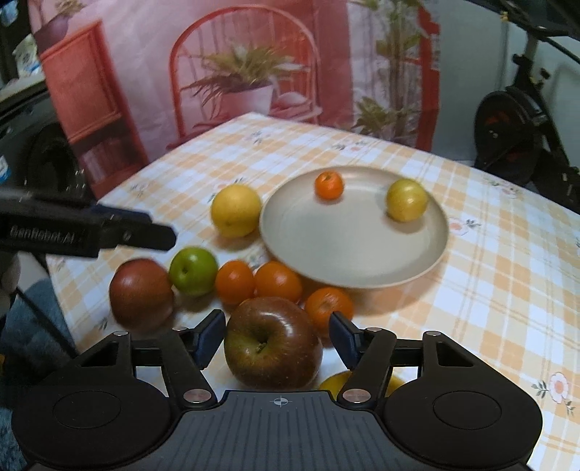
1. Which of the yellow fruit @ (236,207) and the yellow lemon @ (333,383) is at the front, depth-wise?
The yellow lemon is closest.
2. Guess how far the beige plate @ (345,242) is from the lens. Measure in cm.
Estimated at 26.7cm.
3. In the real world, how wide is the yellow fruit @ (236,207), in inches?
Approximately 2.0in.
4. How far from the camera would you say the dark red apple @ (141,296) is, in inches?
I'd estimate 7.7in.
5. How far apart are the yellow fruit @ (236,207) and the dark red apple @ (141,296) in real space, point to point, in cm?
Around 12.6cm.
